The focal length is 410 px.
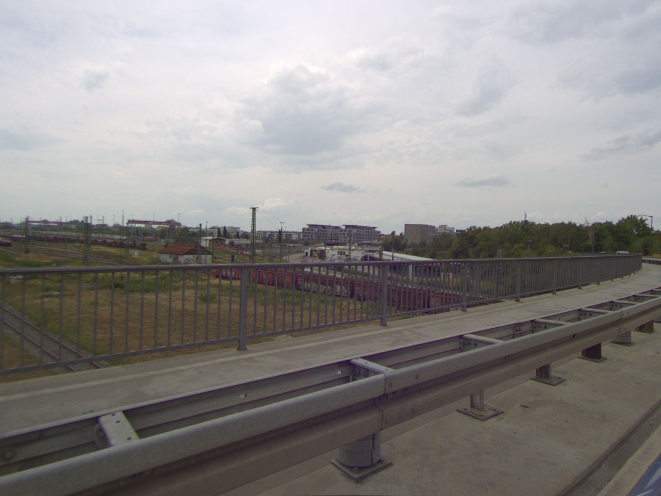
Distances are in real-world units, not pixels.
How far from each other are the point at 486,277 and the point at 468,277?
69 cm

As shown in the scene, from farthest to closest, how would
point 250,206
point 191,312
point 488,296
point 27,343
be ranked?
1. point 250,206
2. point 191,312
3. point 27,343
4. point 488,296

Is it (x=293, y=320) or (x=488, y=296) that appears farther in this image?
(x=293, y=320)

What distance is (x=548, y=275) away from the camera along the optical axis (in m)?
10.6

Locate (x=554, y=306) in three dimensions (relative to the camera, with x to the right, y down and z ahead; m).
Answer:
(4.86, 1.22, 8.68)

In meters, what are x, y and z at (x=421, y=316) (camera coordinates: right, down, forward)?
(11.22, 8.09, 50.07)

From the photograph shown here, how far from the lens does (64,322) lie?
4481 cm

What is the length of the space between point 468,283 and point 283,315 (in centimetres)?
4407

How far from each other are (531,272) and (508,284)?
4.11 feet

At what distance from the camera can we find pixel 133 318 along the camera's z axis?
4729 cm

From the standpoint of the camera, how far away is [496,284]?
8.70 meters

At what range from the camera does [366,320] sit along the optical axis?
48321 mm

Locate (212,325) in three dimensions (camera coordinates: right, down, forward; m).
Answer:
(-12.27, 7.85, 43.78)

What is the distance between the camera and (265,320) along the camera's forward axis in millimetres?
47686

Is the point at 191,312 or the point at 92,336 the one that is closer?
the point at 92,336

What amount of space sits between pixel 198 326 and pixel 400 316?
23.4m

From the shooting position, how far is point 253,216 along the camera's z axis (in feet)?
227

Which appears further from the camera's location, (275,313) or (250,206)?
(250,206)

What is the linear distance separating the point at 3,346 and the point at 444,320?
139 ft

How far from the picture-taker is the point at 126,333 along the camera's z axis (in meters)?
39.8

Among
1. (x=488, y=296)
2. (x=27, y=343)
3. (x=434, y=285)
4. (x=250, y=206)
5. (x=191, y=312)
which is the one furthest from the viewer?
(x=250, y=206)

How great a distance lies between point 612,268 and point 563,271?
5.89m

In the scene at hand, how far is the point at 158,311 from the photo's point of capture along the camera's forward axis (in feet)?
168
